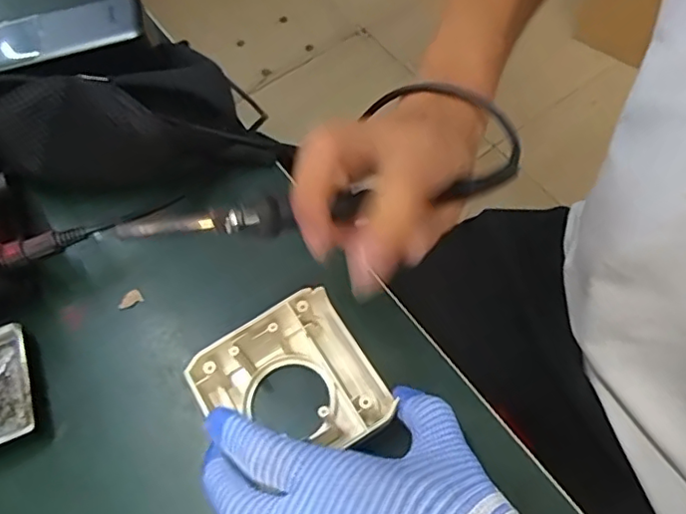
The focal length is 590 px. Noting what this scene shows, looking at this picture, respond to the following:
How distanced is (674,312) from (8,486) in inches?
15.91

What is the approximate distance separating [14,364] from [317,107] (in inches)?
48.77

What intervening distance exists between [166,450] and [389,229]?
0.629ft

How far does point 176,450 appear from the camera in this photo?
336 millimetres

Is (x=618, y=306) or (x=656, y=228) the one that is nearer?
(x=656, y=228)

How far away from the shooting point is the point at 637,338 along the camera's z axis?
0.395 metres

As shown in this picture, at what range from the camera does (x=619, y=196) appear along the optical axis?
385 millimetres

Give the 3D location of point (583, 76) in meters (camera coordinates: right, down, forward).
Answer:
(0.562, -0.422, 1.352)

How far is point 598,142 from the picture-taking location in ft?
4.360

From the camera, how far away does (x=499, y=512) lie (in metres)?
0.248

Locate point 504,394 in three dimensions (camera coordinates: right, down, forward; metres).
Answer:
(0.158, 0.135, 0.575)

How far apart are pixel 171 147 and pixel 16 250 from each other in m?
0.114

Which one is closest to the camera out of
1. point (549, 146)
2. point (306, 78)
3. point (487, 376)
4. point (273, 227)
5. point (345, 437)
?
point (273, 227)

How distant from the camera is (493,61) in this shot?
1.237 feet

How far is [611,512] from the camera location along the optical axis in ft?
1.949

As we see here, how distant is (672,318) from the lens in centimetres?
36.4

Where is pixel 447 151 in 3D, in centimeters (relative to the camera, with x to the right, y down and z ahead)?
(5.2, -5.2, 29.1)

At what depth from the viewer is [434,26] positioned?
1588 mm

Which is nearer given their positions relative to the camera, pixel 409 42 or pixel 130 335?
pixel 130 335

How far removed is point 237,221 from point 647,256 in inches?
9.81

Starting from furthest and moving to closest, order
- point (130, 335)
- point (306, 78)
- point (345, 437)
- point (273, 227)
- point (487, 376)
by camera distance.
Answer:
point (306, 78) → point (487, 376) → point (130, 335) → point (345, 437) → point (273, 227)

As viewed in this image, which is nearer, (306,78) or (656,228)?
(656,228)

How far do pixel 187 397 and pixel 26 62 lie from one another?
0.887 feet
